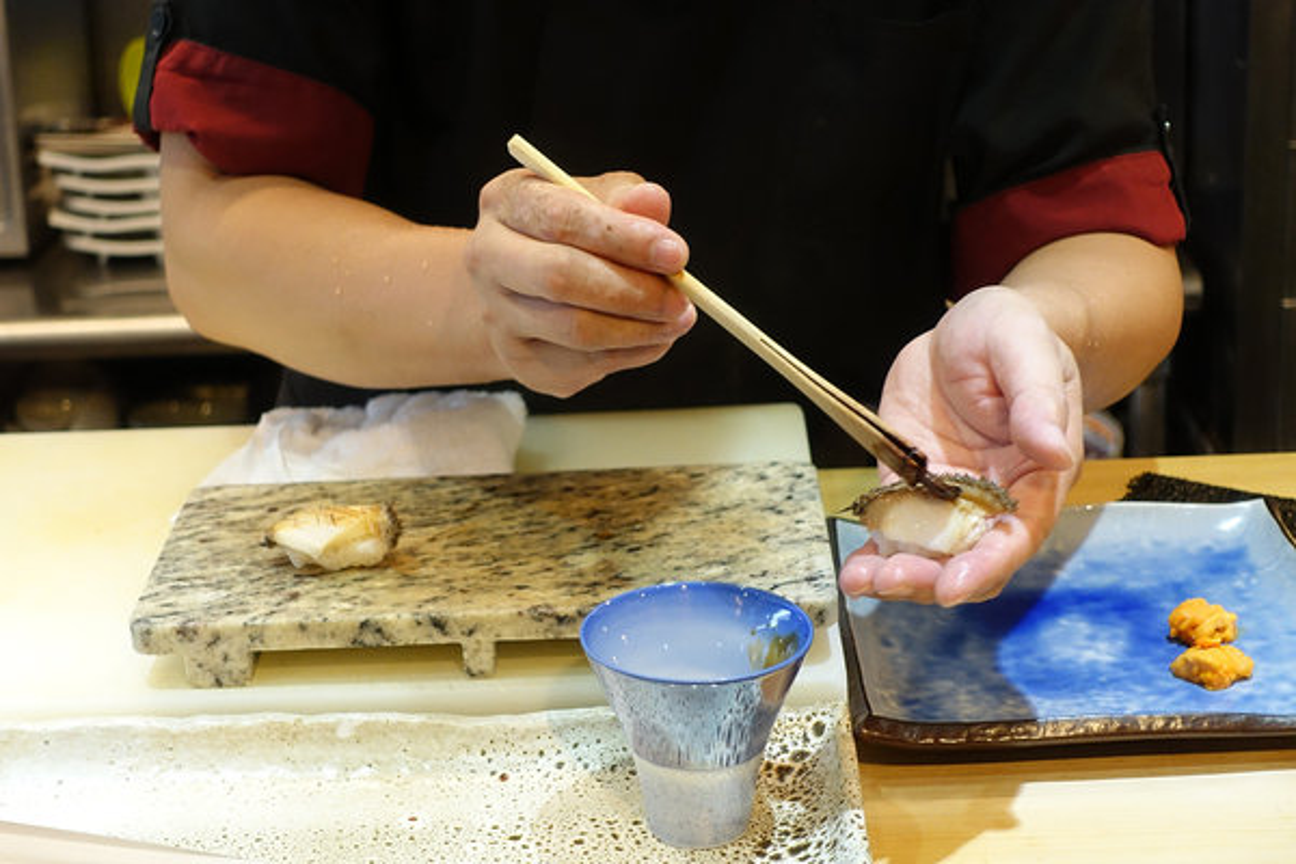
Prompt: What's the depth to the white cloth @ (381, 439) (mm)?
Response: approx. 1191mm

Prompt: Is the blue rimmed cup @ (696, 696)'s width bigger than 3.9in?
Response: nope

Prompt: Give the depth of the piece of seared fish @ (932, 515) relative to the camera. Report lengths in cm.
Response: approx. 98.4cm

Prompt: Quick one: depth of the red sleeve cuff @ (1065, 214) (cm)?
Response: approx. 123.0cm

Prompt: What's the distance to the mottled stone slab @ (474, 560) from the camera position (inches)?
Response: approx. 41.6in

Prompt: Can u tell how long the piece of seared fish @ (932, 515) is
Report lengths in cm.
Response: approx. 6.4cm

